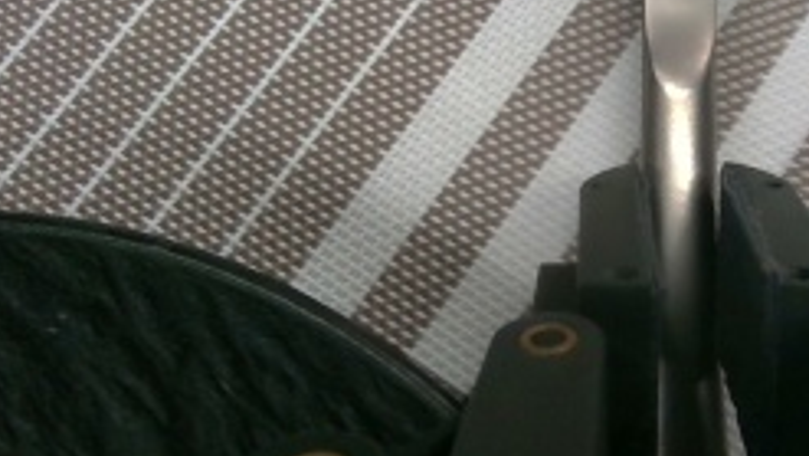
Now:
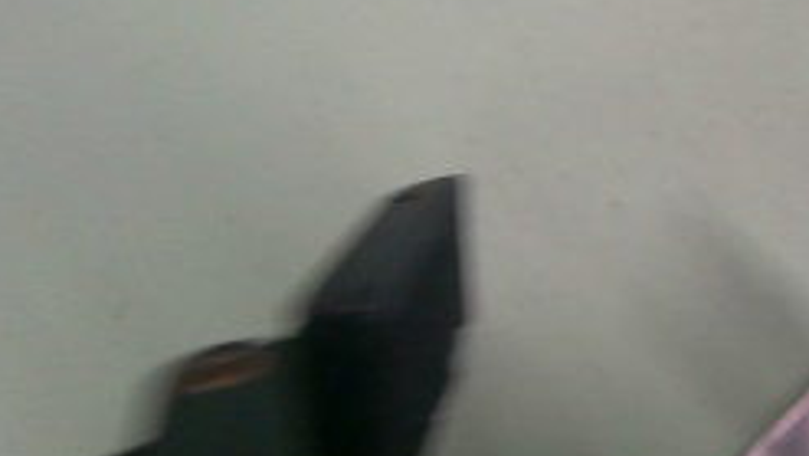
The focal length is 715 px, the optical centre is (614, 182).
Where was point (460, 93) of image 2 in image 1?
out of view
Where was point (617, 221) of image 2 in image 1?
out of view
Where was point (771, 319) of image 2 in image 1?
out of view
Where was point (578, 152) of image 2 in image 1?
out of view
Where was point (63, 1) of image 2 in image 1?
out of view
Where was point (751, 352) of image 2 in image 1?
out of view
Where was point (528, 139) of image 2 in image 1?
out of view
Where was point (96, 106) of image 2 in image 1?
out of view
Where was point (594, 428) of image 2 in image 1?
out of view
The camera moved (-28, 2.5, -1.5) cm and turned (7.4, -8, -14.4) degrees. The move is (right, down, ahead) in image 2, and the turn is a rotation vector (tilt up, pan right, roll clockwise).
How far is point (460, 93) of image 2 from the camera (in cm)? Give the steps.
In image 1: out of view, so can't triangulate
Depth ≈ 15.8 cm
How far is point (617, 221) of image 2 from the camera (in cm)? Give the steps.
In image 1: out of view, so can't triangulate
Depth ≈ 14.7 cm
